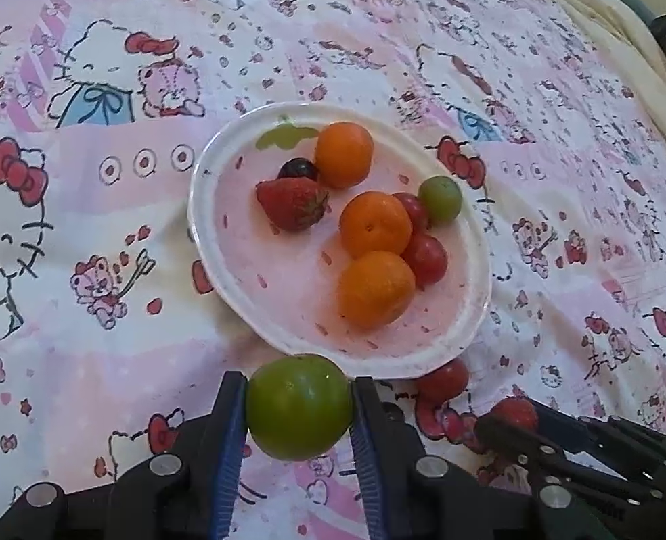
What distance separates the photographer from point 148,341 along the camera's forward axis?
7.14 inches

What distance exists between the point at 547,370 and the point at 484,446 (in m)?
0.101

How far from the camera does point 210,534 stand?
61 millimetres

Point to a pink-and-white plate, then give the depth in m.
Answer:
[294,287], 0.235 m

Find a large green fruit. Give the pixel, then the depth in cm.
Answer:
[298, 406], 10.5 cm

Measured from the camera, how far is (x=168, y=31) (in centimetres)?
28.4

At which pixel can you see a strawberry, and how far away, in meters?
[294,205], 0.234 meters

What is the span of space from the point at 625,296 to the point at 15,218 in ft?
1.597

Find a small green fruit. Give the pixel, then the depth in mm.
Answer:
[440, 198], 275 mm

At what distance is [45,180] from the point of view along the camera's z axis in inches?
7.53

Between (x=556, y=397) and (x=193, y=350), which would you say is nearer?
(x=193, y=350)

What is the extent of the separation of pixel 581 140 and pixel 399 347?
0.393 m

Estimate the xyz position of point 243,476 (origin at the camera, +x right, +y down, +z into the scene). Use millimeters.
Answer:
(-40, 97, 174)

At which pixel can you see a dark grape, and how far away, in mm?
(298,167), 259 mm

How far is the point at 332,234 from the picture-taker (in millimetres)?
265

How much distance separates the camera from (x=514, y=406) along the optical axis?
21.4 cm

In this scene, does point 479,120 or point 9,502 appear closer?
point 9,502

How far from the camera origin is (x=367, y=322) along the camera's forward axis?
0.226 metres

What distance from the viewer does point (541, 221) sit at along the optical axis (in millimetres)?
333

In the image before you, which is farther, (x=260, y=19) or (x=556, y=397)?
(x=260, y=19)

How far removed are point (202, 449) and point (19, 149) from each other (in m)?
0.215

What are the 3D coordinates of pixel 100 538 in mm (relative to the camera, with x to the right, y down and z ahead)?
(-43, 51, 58)
